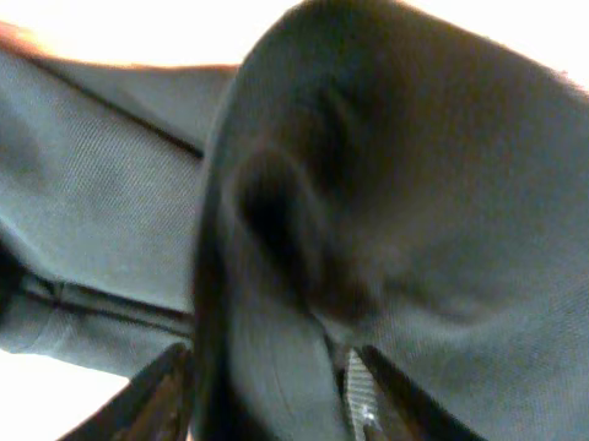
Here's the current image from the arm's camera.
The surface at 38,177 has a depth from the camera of 12.4 centimeters.
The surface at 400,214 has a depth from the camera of 11.9 centimeters.
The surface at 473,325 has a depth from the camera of 13.0 centimeters.
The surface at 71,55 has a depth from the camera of 11.9 centimeters.
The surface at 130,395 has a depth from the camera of 6.5 centimeters.
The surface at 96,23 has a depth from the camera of 11.5 centimeters.
